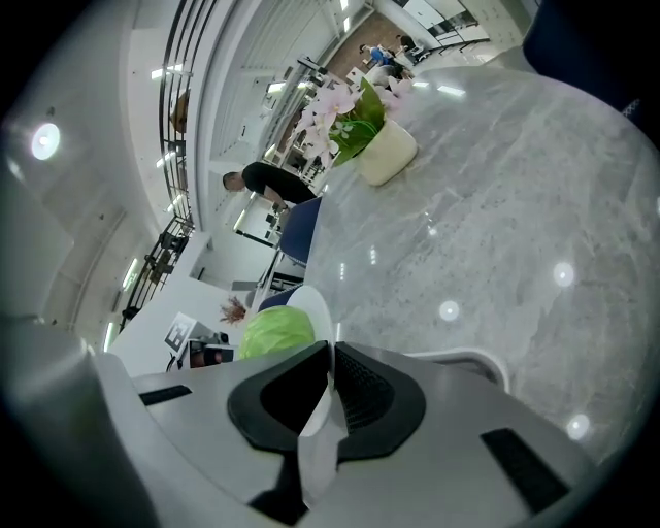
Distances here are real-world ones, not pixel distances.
The distance of the spot at pixel (401,287) from the spot at pixel (289,142) is about two hundred fifty-nine centimetres.
From the lens, the spot at pixel (235,237) is about four hundred fifty-six centimetres away.
Seen from the camera, the spot at pixel (289,142) lies at a depth of one hundred eighty-seven centimetres.
